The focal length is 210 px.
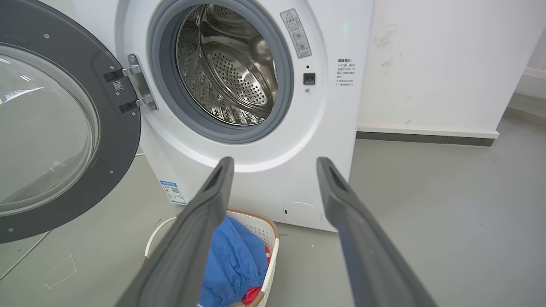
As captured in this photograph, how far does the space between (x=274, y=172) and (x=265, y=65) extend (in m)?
0.455

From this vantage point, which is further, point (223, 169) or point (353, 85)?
point (353, 85)

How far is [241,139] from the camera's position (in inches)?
21.39

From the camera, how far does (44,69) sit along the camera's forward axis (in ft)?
1.209

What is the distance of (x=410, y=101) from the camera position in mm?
917

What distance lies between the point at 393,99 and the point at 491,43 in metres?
0.376

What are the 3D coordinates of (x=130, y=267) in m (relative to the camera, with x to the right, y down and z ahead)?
(-0.428, 0.356, 0.627)

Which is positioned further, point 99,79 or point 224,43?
point 224,43

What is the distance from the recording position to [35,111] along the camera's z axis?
377mm

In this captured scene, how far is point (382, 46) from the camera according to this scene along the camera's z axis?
2.722 ft

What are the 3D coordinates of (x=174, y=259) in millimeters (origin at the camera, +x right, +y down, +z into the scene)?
(-29, 32, 62)

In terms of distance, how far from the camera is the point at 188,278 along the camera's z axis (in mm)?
61

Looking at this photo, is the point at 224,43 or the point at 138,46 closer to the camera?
the point at 138,46

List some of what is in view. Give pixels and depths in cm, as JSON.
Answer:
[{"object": "tiny QR tag", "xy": [119, 86], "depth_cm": 47.4}, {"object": "washing machine door", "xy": [121, 137], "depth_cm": 50.5}, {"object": "grey warning strip", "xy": [296, 33], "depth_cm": 36.9}]

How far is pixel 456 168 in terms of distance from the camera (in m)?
0.842

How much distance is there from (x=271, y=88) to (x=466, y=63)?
2.519 ft

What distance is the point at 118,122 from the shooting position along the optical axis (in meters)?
0.490

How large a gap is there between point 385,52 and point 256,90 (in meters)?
0.545
